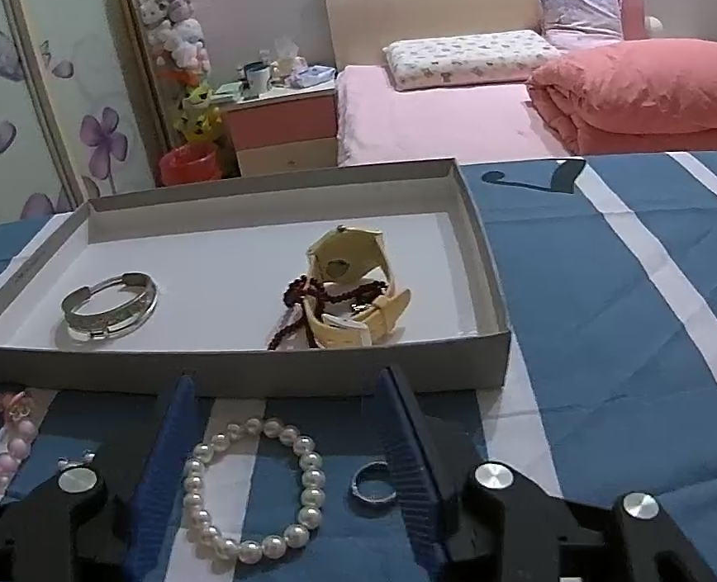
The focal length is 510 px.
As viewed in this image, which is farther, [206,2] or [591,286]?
[206,2]

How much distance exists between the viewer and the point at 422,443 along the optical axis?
9.1 centimetres

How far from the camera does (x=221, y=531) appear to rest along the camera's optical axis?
0.617ft

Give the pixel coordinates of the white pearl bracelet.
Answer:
(254, 485)

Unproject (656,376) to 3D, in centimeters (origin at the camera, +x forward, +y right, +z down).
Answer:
(22.4, 15.2, 4.5)

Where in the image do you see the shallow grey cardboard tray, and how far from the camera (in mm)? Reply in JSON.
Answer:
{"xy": [238, 366], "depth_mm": 234}

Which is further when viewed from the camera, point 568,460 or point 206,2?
point 206,2

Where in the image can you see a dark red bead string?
(296,291)

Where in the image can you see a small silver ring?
(372, 485)

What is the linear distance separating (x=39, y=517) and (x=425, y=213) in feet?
1.144

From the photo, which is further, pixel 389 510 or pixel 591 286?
pixel 591 286

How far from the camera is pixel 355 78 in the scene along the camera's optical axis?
1.883 metres

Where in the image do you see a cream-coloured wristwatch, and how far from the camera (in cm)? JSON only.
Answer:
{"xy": [369, 251], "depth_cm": 30.3}

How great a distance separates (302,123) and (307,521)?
6.236ft

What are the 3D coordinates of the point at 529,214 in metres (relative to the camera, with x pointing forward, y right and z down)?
(0.370, 0.131, -0.056)

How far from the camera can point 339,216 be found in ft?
1.290

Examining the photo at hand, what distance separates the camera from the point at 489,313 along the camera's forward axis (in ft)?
0.870

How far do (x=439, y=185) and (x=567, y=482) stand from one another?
0.842 feet

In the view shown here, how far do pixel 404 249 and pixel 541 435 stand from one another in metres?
0.172

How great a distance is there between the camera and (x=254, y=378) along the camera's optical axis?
0.784ft

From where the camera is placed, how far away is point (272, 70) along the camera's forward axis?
1.975 metres

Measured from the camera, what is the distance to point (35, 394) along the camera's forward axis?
261 mm
